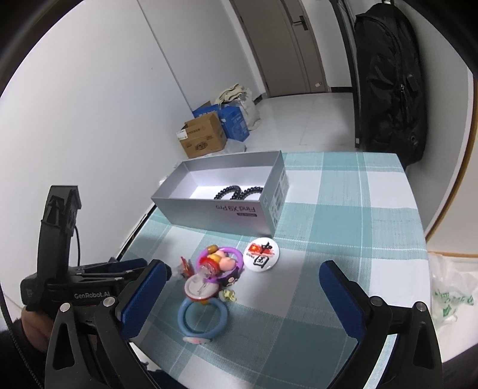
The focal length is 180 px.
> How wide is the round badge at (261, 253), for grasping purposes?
4.1 centimeters wide.
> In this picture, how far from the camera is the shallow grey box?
The camera is 21.1 centimeters from the shallow grey box.
